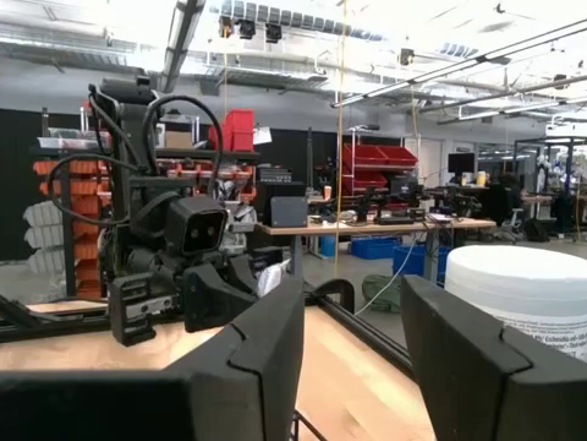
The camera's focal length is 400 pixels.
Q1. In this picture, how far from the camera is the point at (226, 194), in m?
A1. 2.325 m.

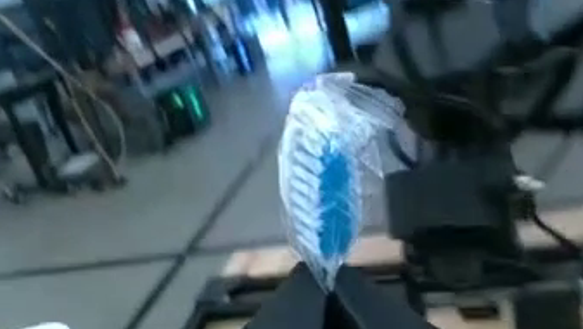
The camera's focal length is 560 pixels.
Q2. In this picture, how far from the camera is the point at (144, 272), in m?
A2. 2.787 m.

